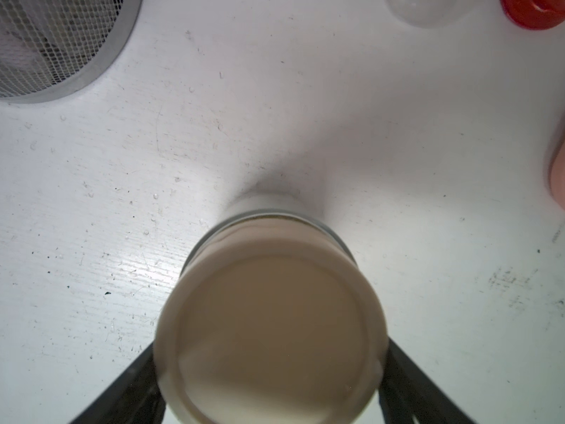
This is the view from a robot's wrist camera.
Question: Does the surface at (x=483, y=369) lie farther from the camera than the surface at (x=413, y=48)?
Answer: yep

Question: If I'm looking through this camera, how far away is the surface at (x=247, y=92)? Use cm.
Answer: 17.5

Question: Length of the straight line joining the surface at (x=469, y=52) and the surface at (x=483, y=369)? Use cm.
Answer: 25.6

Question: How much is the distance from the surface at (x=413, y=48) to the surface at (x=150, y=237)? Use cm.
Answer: 24.1

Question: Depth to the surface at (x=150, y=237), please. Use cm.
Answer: 18.9

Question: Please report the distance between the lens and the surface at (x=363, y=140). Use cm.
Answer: 18.7

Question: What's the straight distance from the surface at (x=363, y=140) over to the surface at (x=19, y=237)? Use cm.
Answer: 28.4

